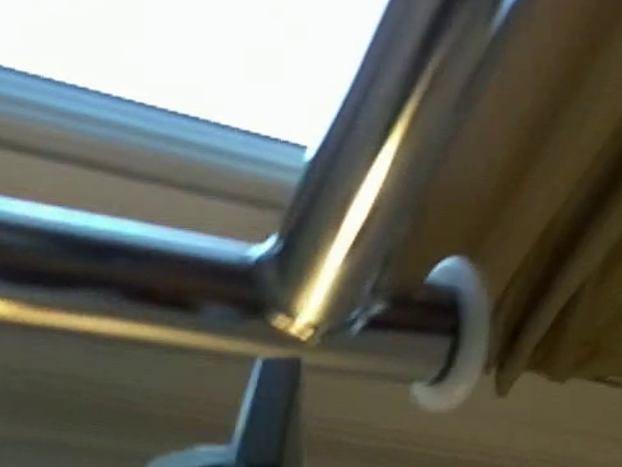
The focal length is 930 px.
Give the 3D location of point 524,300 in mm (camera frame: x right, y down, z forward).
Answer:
(298, 94, 1278)

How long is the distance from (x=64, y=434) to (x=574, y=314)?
2.585ft

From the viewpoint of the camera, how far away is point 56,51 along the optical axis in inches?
49.73

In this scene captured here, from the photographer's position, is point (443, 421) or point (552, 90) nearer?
point (552, 90)

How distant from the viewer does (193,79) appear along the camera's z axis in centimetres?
129.8

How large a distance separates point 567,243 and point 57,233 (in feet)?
3.566

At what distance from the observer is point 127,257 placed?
20.0cm

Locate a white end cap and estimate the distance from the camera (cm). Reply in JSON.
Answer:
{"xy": [475, 332], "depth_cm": 21.3}

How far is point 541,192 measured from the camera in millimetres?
1142

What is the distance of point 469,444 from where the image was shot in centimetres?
161.6

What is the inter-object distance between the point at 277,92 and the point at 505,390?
1.773 ft

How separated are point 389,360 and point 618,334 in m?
1.197

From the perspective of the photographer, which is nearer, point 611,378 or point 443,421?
point 611,378

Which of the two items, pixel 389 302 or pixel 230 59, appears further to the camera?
pixel 230 59

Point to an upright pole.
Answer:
(425, 73)

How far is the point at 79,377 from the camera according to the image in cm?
148.0

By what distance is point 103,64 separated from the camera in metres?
1.276

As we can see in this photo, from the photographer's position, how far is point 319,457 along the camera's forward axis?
1.575 metres

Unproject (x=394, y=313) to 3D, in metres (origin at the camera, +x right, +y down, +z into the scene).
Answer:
(0.019, 0.018, 0.209)

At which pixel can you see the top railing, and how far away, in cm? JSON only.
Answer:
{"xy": [0, 265], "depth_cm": 19.2}
